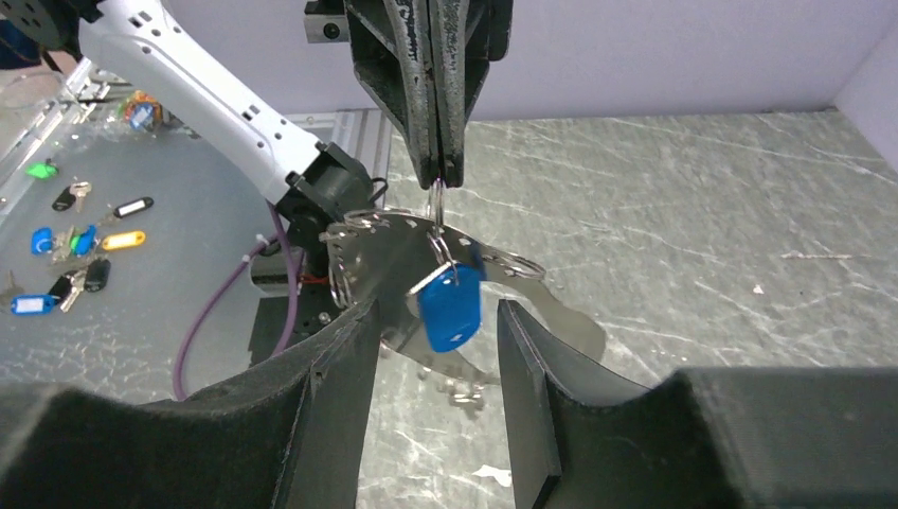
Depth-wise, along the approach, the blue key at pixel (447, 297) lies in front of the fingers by 0.5 cm.
